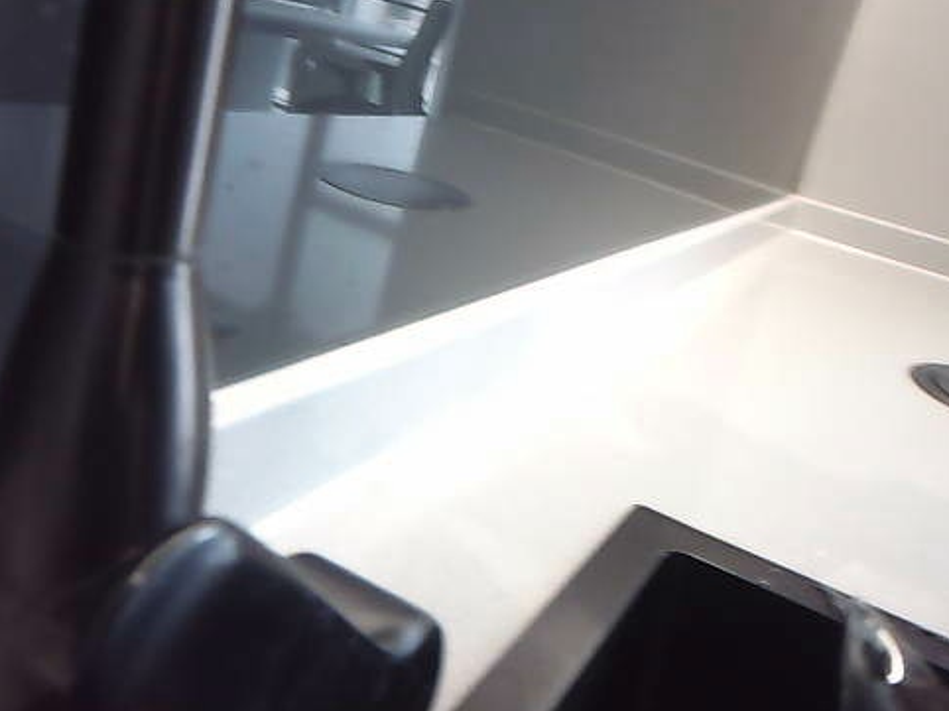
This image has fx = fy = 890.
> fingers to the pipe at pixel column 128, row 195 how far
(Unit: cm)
approx. 10.7cm
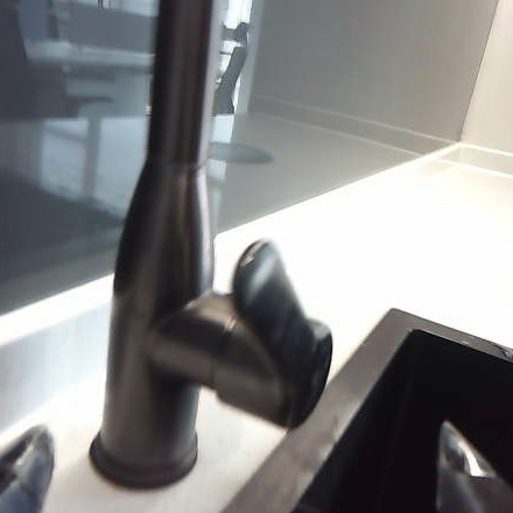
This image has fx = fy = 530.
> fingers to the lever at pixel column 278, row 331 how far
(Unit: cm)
approx. 5.5cm
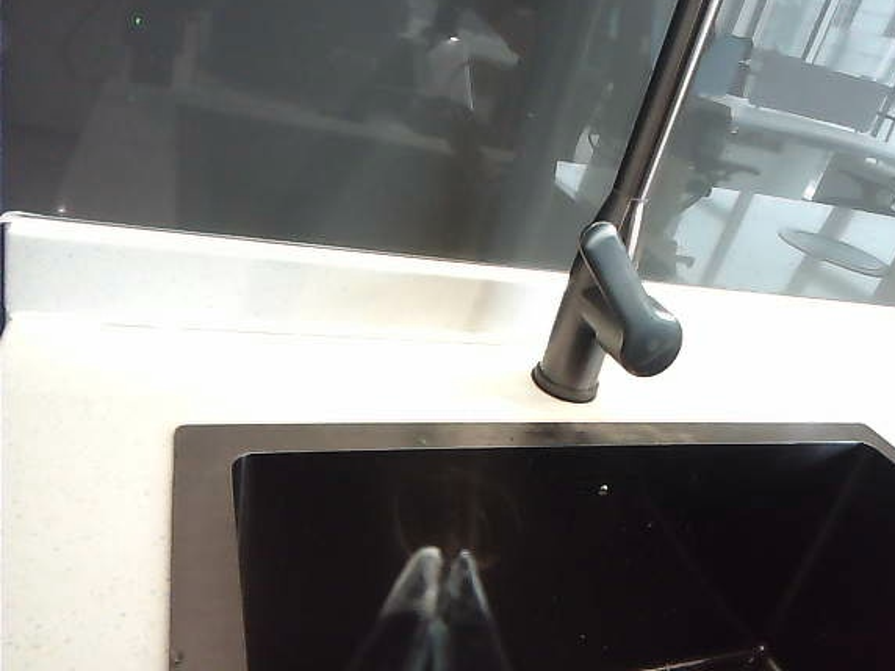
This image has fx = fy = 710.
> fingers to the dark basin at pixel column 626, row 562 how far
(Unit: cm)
approx. 42.5cm
